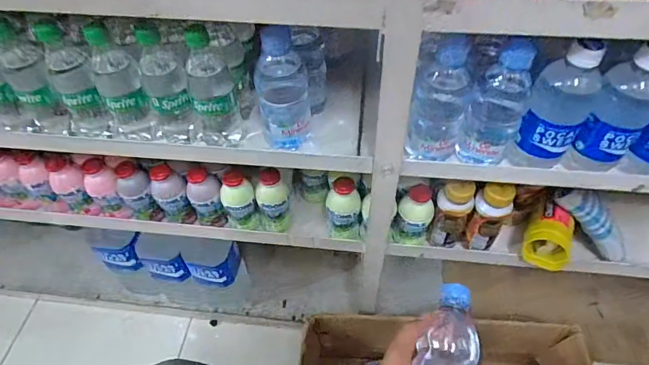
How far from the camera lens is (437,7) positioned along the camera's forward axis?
364 mm

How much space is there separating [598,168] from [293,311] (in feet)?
2.35

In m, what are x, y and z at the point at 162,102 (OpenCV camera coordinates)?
(-0.187, -0.092, 0.491)

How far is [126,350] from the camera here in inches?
42.21

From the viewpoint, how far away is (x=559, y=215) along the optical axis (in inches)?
24.97

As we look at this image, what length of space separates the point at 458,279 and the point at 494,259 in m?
0.43

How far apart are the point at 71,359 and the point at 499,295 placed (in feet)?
3.53

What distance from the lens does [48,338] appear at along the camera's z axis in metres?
1.04

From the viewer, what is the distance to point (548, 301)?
3.339 ft

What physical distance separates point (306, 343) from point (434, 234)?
340mm

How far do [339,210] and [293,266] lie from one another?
0.42 meters

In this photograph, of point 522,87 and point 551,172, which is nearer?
point 522,87

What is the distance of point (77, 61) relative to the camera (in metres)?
0.49

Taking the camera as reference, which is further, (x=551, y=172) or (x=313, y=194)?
(x=313, y=194)

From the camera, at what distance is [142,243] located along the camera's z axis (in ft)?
2.75

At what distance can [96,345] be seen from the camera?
3.517ft

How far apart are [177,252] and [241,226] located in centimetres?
20.7

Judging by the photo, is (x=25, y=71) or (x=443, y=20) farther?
(x=25, y=71)

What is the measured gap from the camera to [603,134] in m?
0.46

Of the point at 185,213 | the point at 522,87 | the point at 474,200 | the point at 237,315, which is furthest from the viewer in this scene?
the point at 237,315

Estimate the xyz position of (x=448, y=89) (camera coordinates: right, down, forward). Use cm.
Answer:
(13.4, -10.0, 46.0)

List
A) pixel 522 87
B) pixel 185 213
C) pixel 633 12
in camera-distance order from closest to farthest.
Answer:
pixel 633 12, pixel 522 87, pixel 185 213

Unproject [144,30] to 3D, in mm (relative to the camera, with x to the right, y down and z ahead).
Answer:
(-193, -163, 455)
